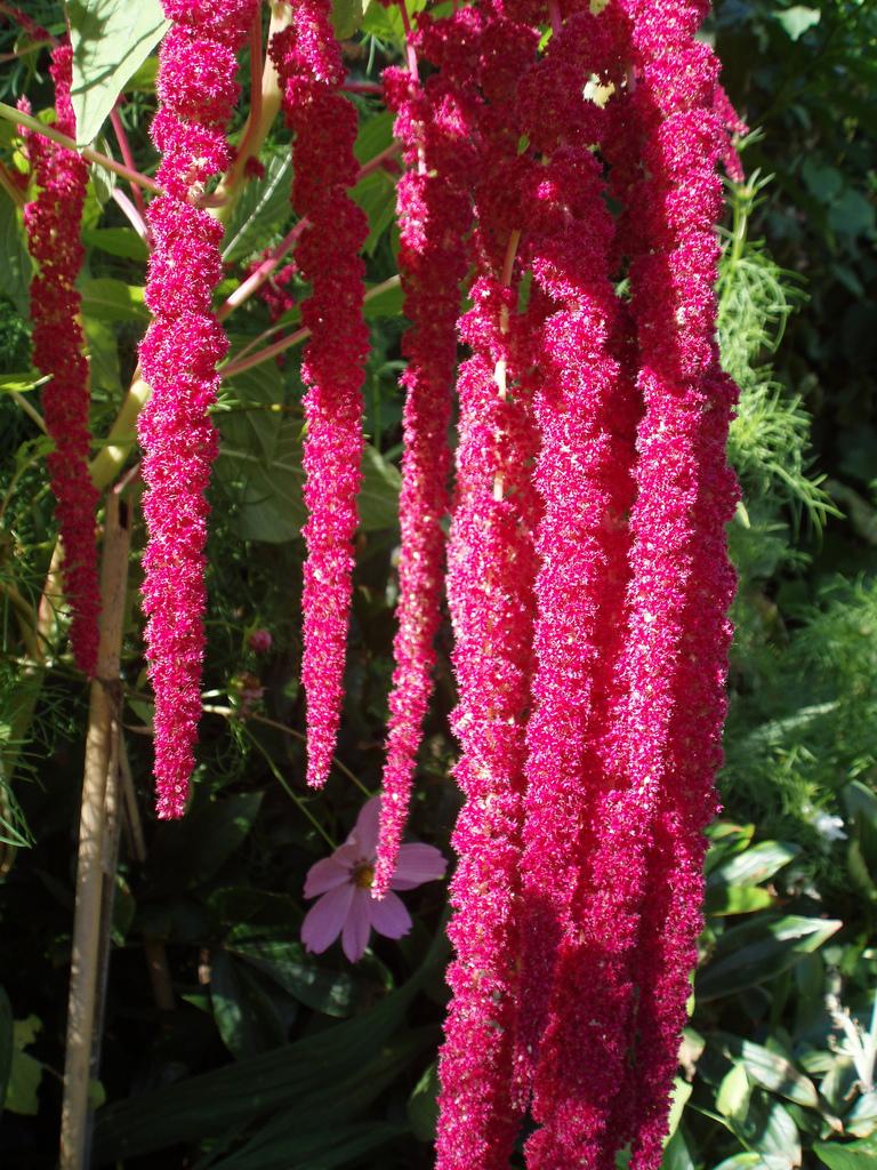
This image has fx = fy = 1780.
Say the depth of the green leaf at 273,1087. Report lengths in centimeters.
83.6 centimetres
teleop here, will the cosmos flower petal at 327,919 fit between the pads at 3 centimetres open?
Yes
Is the pink cosmos flower at 355,889 more than 5.4 centimetres in width?
Yes
